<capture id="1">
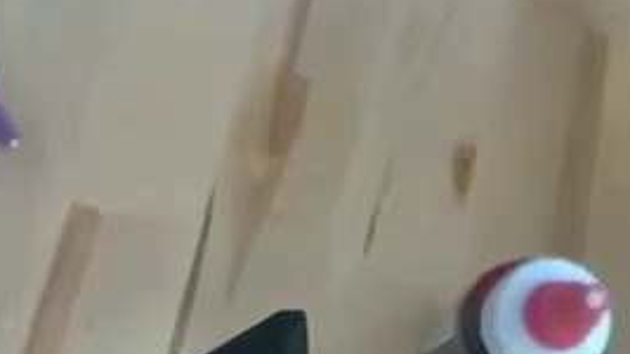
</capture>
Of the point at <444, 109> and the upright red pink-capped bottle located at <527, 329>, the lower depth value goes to the upright red pink-capped bottle located at <527, 329>.
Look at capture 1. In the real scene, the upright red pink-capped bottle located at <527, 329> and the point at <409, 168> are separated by 0.120 metres, point to point.
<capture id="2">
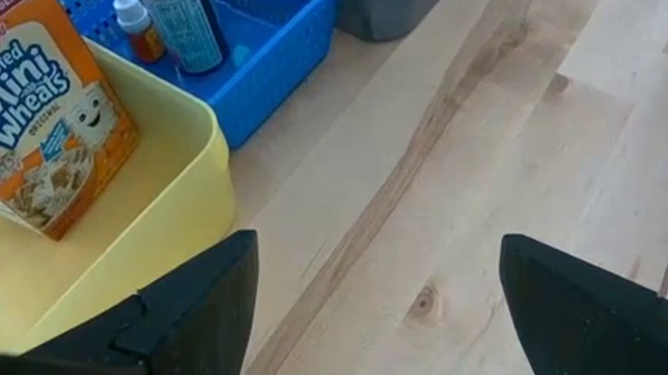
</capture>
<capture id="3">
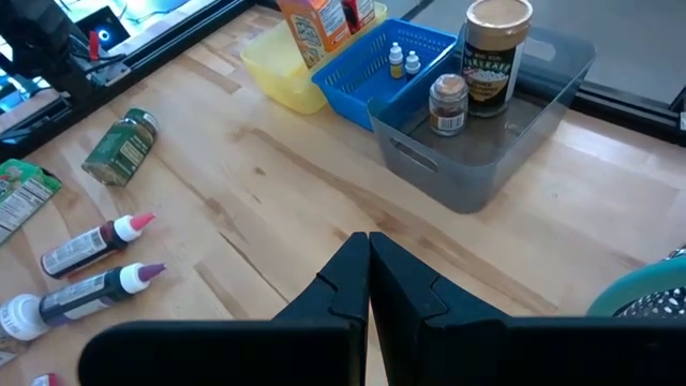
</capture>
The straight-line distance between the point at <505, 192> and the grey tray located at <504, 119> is 0.101 metres.
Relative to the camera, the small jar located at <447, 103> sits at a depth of 0.361 metres.
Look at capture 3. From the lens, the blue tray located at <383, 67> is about 0.494 metres away.
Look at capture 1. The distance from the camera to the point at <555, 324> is 0.159 metres.
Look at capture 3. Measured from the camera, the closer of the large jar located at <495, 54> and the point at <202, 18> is the large jar located at <495, 54>.
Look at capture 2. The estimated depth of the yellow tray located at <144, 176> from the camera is 0.271 metres.
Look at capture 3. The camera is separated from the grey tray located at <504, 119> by 0.398 metres.
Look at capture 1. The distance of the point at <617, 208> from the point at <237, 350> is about 0.215 metres.
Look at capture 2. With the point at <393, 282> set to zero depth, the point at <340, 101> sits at 0.056 metres.
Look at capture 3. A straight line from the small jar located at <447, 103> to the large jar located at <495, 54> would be 0.063 metres long.
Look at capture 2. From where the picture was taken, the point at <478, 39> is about 0.299 metres away.
